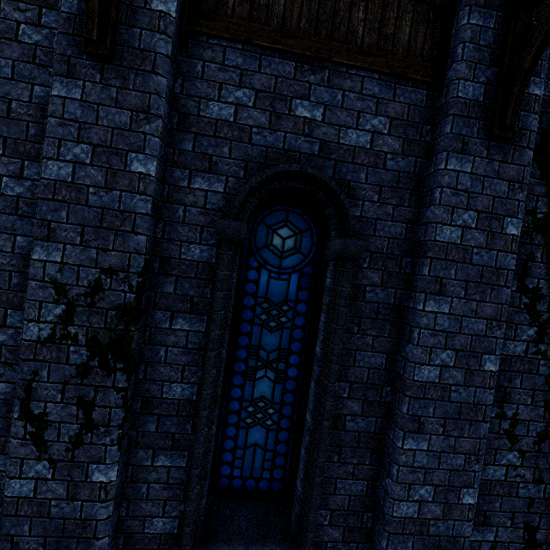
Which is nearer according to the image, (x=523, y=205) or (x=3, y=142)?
(x=3, y=142)

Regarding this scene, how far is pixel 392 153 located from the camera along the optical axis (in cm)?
308

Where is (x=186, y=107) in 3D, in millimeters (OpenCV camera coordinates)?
(-925, -1738, 2859)

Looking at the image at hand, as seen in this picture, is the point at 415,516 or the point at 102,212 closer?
the point at 102,212

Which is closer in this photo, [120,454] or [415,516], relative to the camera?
[120,454]

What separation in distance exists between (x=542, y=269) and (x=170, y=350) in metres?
4.45

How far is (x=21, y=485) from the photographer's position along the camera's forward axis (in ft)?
8.47

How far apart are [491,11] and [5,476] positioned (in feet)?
21.8

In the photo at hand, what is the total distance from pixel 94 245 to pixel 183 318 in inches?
42.9

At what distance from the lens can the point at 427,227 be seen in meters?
2.95

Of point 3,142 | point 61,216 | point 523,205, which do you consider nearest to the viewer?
point 61,216

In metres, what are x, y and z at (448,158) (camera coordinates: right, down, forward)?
(1.79, -1.21, 2.85)

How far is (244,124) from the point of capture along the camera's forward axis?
2922 millimetres

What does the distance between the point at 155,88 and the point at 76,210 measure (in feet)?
4.40

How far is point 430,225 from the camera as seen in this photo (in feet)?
9.53

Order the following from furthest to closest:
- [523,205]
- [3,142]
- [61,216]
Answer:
1. [523,205]
2. [3,142]
3. [61,216]

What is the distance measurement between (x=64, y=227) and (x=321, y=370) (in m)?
2.90

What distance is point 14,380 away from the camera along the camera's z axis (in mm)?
2812

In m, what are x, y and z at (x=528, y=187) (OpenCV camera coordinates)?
(3.01, -1.03, 3.26)

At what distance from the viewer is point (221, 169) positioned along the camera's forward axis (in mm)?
2918

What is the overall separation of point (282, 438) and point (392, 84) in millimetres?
4427

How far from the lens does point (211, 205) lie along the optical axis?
9.59 feet

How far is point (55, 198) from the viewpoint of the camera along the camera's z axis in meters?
2.51
